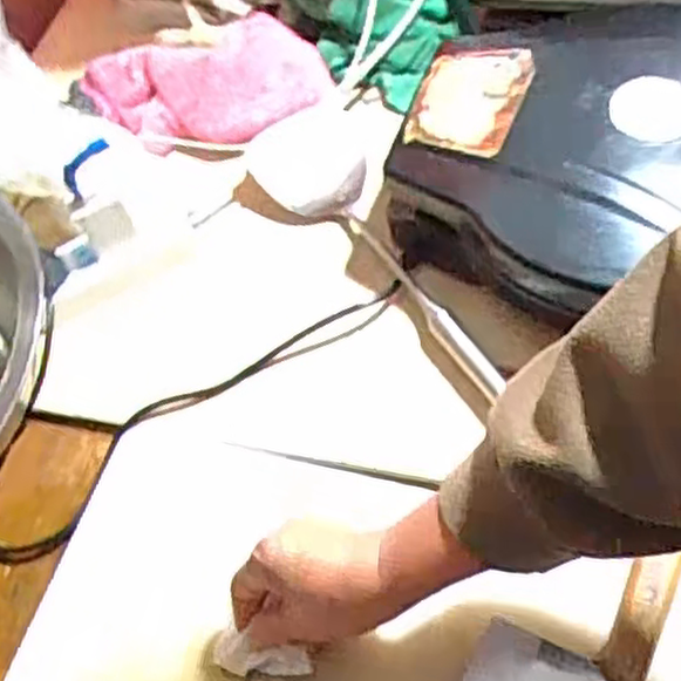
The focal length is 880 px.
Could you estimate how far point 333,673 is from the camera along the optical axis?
557mm

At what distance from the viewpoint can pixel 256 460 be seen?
65.3 cm

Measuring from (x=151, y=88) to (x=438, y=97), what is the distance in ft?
1.044

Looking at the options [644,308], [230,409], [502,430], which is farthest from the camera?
[230,409]

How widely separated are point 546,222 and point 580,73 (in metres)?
0.143

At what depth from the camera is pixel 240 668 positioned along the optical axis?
562 mm

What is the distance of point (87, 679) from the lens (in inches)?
22.42

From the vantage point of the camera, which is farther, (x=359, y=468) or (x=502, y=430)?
(x=359, y=468)

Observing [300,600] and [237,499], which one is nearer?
[300,600]

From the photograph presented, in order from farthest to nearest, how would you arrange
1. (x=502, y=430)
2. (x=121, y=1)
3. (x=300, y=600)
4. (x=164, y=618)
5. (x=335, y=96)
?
(x=121, y=1) → (x=335, y=96) → (x=164, y=618) → (x=300, y=600) → (x=502, y=430)

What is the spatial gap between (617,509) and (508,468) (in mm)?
52

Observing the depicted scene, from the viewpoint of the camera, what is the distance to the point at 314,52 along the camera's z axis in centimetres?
83.3

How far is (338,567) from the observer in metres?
0.495

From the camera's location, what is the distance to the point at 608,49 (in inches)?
26.84

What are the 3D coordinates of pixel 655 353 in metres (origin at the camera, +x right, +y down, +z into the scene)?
(0.138, 0.006, 0.384)

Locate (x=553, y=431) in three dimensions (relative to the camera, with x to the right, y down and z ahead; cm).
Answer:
(10.1, 4.3, 41.6)

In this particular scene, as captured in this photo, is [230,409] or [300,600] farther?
[230,409]

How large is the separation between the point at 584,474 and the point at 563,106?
0.350m

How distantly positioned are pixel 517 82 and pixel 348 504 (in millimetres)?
346

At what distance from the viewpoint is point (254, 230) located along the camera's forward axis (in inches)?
31.06

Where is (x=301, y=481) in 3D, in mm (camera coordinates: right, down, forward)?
(-28, 103, 642)

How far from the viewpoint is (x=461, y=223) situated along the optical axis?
65.0cm

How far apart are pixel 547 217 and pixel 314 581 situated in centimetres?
29.2
